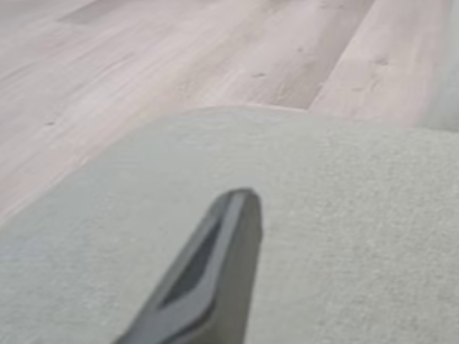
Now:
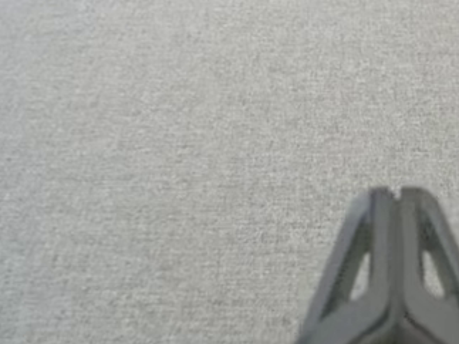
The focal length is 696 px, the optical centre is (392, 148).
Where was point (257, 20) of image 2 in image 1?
[427, 243]
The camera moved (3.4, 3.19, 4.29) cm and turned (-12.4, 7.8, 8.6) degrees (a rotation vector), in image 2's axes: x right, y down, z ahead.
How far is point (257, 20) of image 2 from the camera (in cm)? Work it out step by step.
In image 1: (427, 243)
Lens distortion: small
Corrected for the turn = (427, 243) rotated by (12.4, -7.8, -8.6) degrees = (335, 93)
Parallax in x = 335 - 257 = 78 px
Pixels from centre = 335 - 392 = -57 px
Depth = (focal length · move right - pixels from centre · move ahead) / parallax = (696 · 3.4 - (-57) · 4.29) / 78 = (2366.4 - (-244.53)) / 78 = 2610.93 / 78 = 33.5 cm
